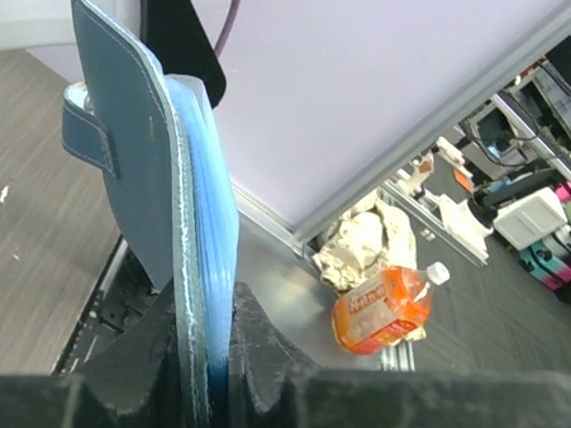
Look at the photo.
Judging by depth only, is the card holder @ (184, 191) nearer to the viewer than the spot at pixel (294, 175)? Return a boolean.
true

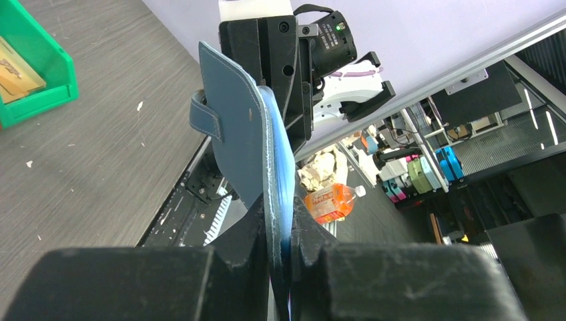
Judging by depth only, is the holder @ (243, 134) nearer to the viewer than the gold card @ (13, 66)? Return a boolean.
true

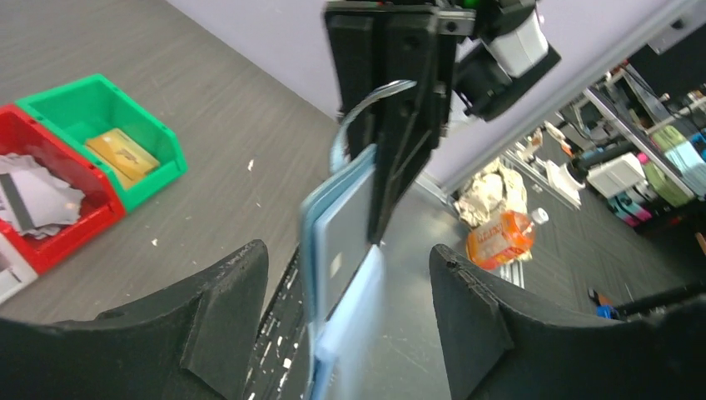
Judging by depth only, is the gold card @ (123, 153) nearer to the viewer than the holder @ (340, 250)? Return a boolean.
false

